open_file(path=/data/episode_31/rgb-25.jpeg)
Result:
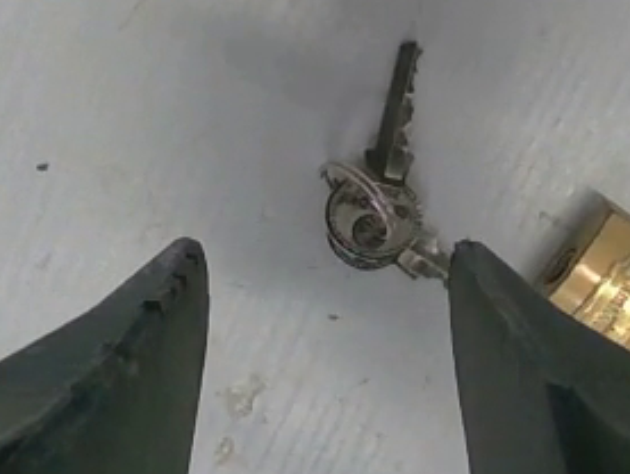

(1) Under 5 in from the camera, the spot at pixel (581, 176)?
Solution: No.
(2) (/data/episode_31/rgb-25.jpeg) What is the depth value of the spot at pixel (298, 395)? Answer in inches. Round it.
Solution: About 8 in.
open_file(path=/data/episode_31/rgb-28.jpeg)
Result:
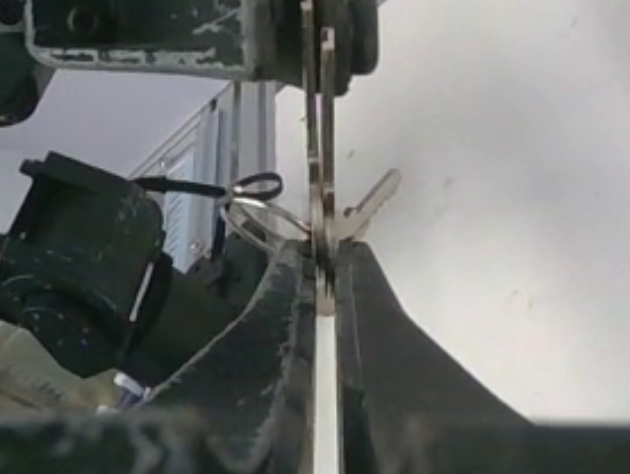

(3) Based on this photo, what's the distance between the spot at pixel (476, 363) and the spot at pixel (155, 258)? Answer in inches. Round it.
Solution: The distance is about 7 in.
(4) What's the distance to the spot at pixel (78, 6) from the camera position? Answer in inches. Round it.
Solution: The camera is 7 in from the spot at pixel (78, 6).
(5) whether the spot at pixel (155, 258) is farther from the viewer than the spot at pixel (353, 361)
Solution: Yes.
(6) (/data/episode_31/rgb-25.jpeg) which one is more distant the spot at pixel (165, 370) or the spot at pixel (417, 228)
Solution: It's the spot at pixel (417, 228).
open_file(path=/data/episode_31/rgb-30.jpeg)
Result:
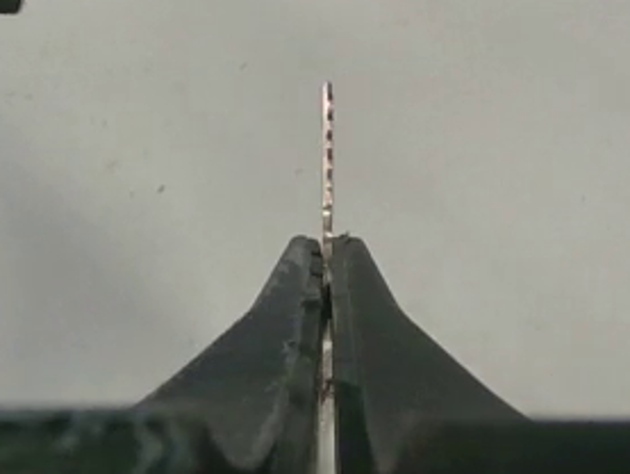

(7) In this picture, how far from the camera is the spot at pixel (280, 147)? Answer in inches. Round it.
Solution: About 16 in from the camera.
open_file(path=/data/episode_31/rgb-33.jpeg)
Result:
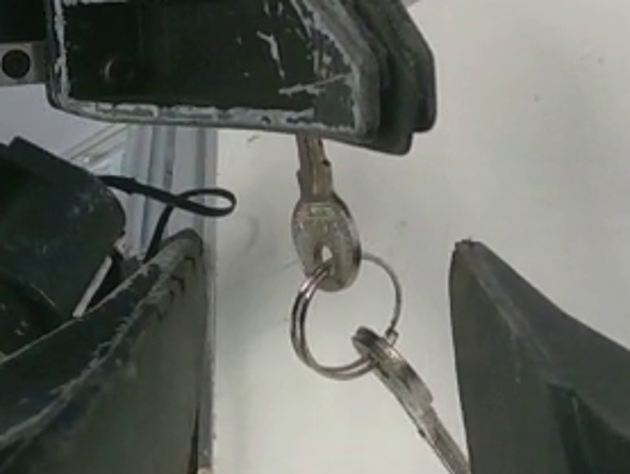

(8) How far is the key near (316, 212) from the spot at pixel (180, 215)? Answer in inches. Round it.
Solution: Looks like 18 in.
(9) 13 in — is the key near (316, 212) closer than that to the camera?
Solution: Yes.
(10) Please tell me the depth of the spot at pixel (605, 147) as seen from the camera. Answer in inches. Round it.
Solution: I'd estimate 17 in.
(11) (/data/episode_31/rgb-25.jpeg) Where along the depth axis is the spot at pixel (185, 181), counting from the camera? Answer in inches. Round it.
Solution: 7 in.
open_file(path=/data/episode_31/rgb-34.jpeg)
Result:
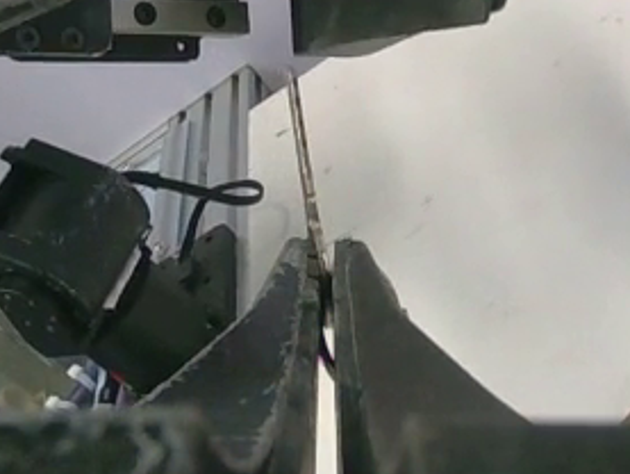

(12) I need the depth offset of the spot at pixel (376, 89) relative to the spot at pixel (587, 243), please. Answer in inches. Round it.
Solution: About 8 in further away.
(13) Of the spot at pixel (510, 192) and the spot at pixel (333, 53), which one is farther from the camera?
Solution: The spot at pixel (510, 192) is further.
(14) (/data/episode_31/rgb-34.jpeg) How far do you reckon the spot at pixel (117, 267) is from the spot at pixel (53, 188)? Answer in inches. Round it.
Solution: ~2 in
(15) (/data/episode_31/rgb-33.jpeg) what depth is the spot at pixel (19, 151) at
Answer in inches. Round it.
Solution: I'd estimate 17 in.
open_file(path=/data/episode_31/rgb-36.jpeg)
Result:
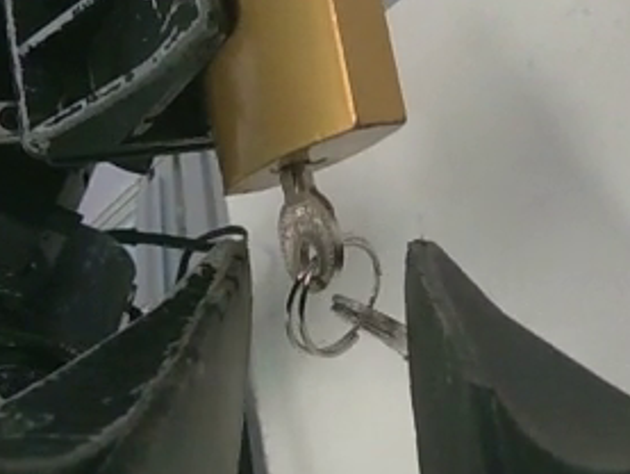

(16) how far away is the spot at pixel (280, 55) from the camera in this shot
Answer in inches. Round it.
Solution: About 5 in.
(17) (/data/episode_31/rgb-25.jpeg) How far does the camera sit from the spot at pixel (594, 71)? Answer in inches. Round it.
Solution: Close to 7 in.
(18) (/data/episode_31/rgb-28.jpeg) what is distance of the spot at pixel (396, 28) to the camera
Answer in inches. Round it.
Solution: 23 in from the camera.
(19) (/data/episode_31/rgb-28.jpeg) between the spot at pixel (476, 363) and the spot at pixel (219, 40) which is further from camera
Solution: My answer is the spot at pixel (476, 363).
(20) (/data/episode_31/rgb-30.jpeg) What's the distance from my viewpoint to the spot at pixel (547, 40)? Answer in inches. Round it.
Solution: Close to 17 in.
